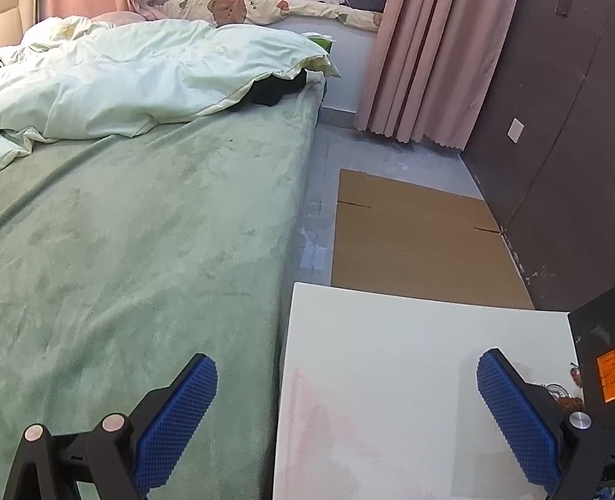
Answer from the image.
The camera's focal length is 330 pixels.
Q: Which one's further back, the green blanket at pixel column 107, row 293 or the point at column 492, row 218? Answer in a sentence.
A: The farther one is the point at column 492, row 218.
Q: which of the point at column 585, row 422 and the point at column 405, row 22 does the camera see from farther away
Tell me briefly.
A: The point at column 405, row 22, by depth.
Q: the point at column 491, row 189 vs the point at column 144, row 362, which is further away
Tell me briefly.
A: Probably the point at column 491, row 189.
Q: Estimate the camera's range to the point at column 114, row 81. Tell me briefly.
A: Estimated at 45cm.
